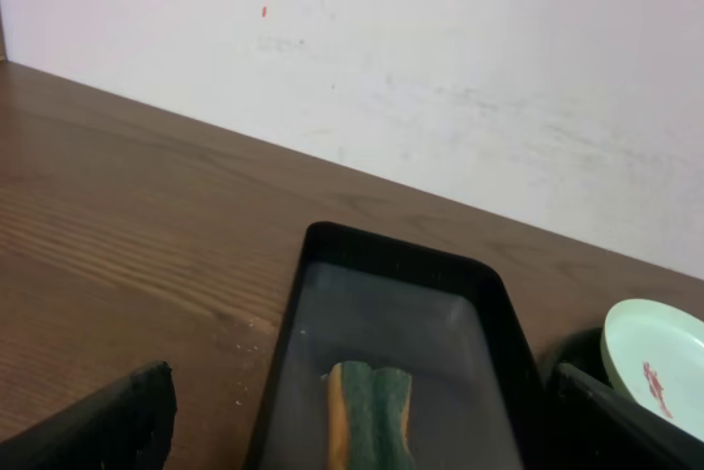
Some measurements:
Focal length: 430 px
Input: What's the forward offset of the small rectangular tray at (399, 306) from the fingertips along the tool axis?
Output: Approximately 249 millimetres
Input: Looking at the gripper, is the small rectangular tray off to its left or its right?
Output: Right
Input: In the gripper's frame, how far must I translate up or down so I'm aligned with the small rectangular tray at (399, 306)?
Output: Down by 155 millimetres
